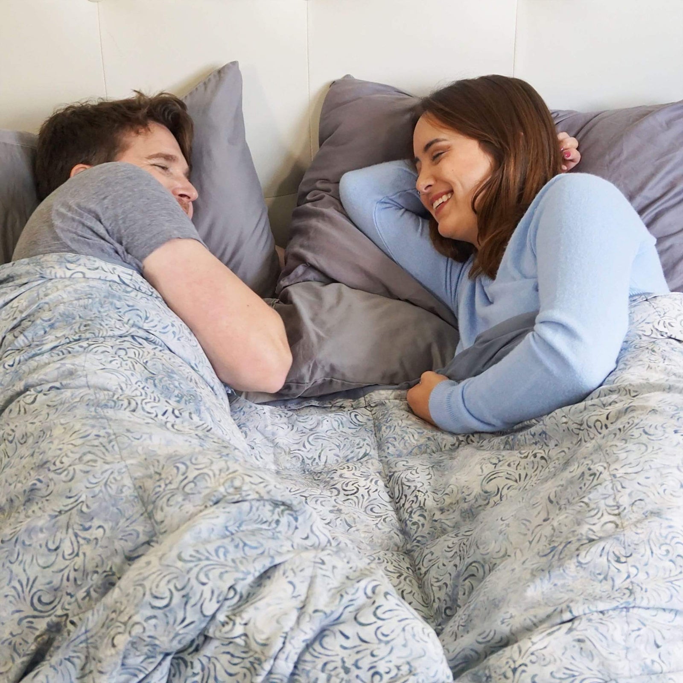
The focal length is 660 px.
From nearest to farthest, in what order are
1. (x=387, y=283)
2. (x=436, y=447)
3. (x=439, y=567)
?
(x=439, y=567) < (x=436, y=447) < (x=387, y=283)

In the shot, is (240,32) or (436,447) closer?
(436,447)

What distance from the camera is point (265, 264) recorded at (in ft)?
4.96

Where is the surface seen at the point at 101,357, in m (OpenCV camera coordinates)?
(-0.31, 0.02, 0.85)

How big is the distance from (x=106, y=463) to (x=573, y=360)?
2.15 feet

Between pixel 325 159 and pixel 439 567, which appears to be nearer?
pixel 439 567

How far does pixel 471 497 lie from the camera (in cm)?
92

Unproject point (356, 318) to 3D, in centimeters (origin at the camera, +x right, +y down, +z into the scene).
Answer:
(3, -5, 133)

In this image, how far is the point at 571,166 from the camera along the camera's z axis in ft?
4.60

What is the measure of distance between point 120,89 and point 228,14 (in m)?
0.31

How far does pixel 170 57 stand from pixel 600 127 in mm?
1005

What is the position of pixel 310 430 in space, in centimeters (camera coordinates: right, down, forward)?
(-5, 16, 119)

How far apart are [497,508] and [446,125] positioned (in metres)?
0.81

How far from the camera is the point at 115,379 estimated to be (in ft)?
2.69

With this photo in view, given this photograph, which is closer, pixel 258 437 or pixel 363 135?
pixel 258 437

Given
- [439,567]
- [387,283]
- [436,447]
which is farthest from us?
[387,283]

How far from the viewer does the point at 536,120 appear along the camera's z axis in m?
1.33

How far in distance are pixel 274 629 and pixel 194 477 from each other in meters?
0.17

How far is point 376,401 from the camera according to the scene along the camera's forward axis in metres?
1.28

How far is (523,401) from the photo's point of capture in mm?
1026

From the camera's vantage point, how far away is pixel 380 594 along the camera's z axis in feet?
1.88

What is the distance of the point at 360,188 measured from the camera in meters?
1.46

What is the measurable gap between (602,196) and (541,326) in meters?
0.25
